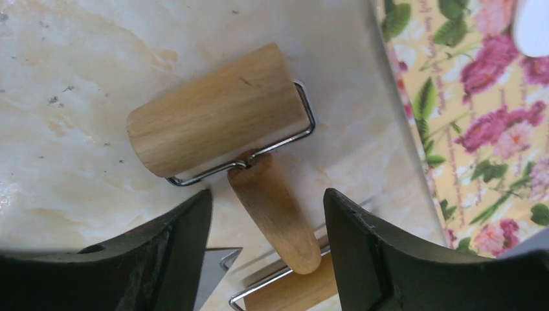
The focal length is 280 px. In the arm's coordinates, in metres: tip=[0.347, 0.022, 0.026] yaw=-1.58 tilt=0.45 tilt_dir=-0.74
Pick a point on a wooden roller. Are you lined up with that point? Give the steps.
Wooden roller: at (221, 110)
Going straight down, the gripper lands at: (267, 196)
Offset right in the image: about -0.023 m
Offset up in the image: about 0.058 m
Image right, in the arm's axes = (cos(yaw), sin(yaw)) = (cos(-1.58), sin(-1.58)) = (-0.009, -1.000)
Image up, in the arm's axes = (-sin(yaw), cos(yaw)) = (1.000, -0.009)
Move = offset right * image right + offset up * image up = -0.023 * (-0.009, -1.000) + 0.058 * (1.000, -0.009) = (0.058, 0.022) m
Target = tip + move = (0.347, 0.022) + (0.058, 0.022) = (0.405, 0.044) m
Distance to move = sqrt(0.058^2 + 0.022^2) = 0.062 m
Lined up (within 0.02 m)? 0.062 >= 0.02, so no
